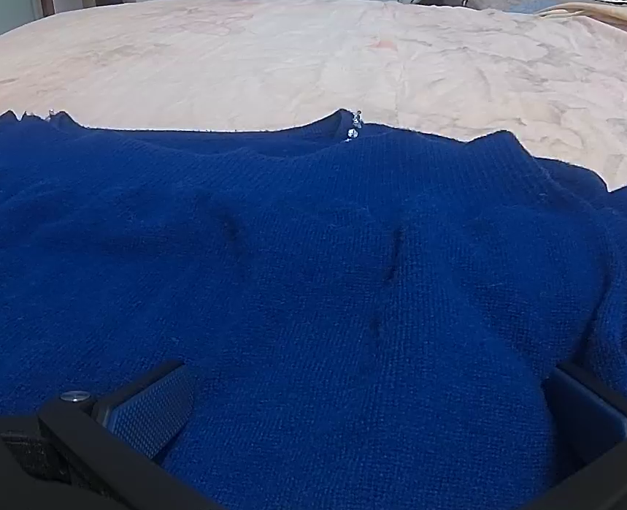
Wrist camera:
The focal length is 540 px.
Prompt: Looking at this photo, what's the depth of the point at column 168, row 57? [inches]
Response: 17 in

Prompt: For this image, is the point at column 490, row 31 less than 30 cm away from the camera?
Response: no

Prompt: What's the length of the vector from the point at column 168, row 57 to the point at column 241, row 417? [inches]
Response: 15 in

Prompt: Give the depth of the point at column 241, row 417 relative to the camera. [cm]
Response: 13 cm

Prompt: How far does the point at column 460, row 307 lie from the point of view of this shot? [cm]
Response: 15 cm

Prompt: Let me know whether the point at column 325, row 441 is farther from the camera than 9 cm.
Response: yes

